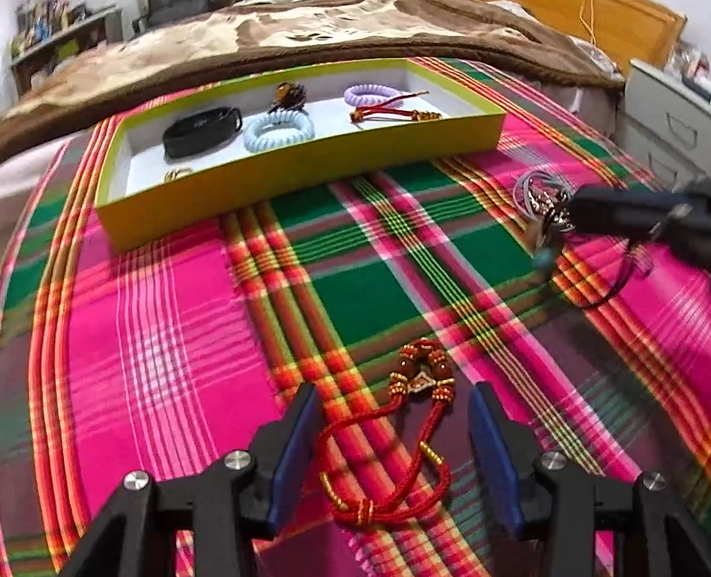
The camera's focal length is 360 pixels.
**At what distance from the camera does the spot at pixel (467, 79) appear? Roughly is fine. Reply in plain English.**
In camera coordinates, the spot at pixel (467, 79) has a depth of 36 cm.

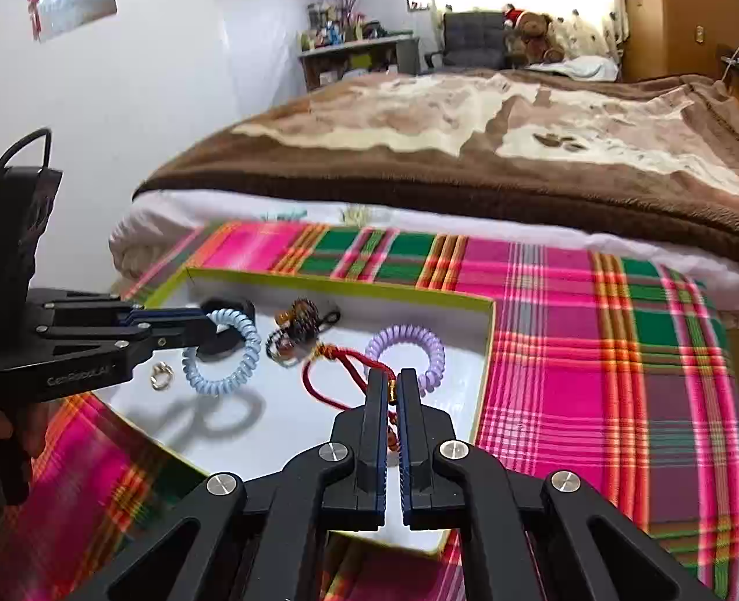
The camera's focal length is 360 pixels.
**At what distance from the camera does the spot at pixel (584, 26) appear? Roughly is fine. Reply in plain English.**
In camera coordinates, the spot at pixel (584, 26) has a depth of 148 cm.

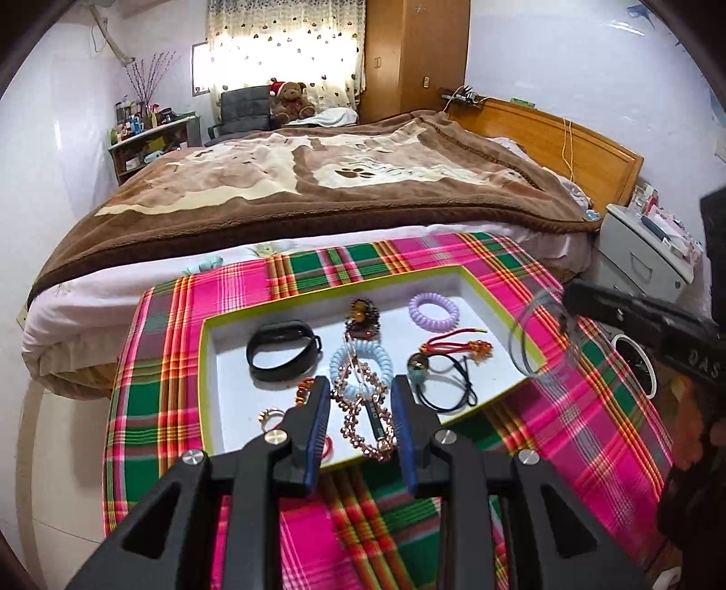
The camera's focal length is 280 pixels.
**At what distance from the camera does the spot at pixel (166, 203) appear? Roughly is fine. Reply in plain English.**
In camera coordinates, the spot at pixel (166, 203) has a depth of 58 cm.

